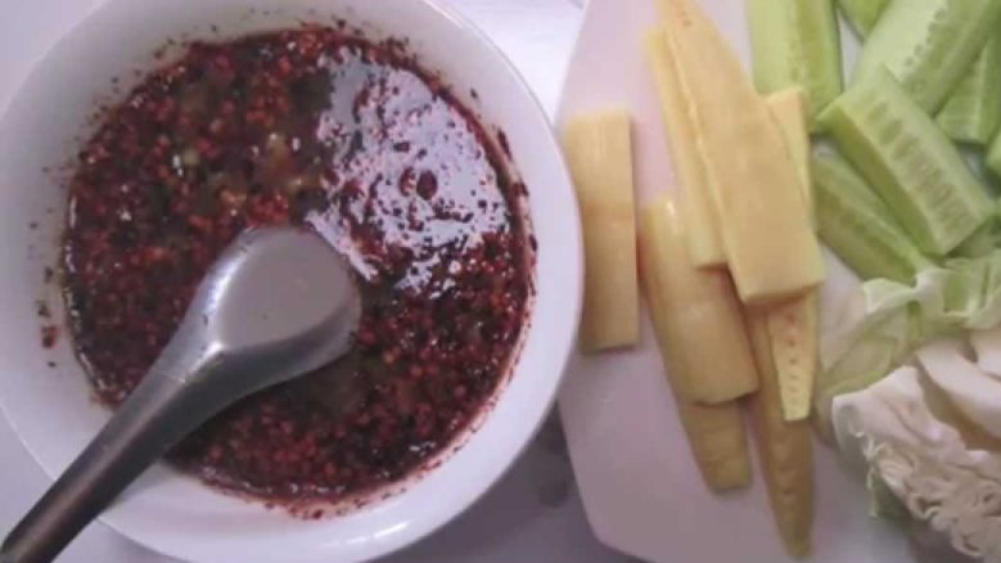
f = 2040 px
1. What is the distance between the camera and the point at (482, 205)?
Approximately 579 mm.
2. How far from the camera would you say the point at (251, 490) is?
Approximately 576 mm.
3. Using depth, how far is the yellow vegetable stick located at (805, 307) from the cucumber slice located at (910, 162)?
Approximately 54 mm.
4. please estimate depth for the cucumber slice located at (910, 162)
Approximately 605 mm.
5. What is the distance between the camera and the yellow vegetable stick located at (805, 307)?
Approximately 599 mm.
